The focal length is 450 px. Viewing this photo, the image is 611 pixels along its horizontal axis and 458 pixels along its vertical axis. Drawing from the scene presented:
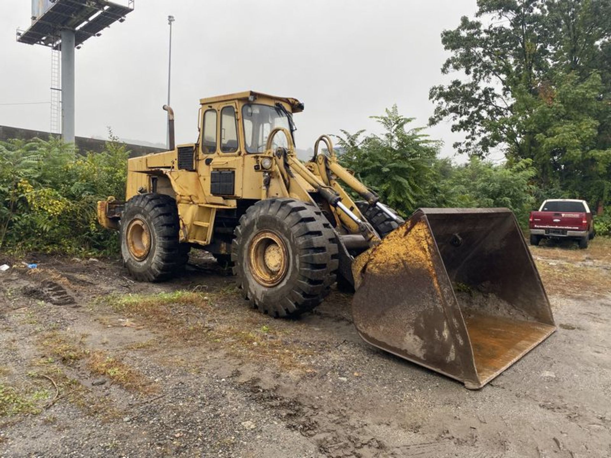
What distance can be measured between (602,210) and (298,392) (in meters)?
22.2

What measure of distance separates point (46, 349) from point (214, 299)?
7.45 ft

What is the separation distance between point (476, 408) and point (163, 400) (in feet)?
7.40

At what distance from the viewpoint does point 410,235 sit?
3.94m

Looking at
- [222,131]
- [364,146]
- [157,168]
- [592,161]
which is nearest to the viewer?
[222,131]

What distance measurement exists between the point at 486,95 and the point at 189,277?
21917mm

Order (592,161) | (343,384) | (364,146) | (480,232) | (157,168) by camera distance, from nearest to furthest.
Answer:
(343,384) → (480,232) → (157,168) → (364,146) → (592,161)

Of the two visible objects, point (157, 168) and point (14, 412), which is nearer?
point (14, 412)

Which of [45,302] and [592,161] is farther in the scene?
[592,161]

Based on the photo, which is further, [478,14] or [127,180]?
[478,14]

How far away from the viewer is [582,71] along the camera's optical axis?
22000 millimetres

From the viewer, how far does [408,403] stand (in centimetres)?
331

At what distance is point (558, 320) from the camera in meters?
5.70

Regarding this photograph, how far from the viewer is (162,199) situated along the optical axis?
7.24 meters

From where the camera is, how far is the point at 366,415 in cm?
312

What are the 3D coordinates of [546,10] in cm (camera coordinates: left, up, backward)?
(-1218, 1103, -2259)

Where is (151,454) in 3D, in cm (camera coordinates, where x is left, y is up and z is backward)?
(88, -129, -257)

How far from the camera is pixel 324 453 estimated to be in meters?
2.66

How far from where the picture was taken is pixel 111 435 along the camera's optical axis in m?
2.73

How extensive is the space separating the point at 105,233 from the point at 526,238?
49.5 ft

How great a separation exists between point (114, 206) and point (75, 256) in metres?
1.23

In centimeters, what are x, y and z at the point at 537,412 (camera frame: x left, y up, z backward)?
(-167, -132, -322)

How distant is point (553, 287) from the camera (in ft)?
26.6
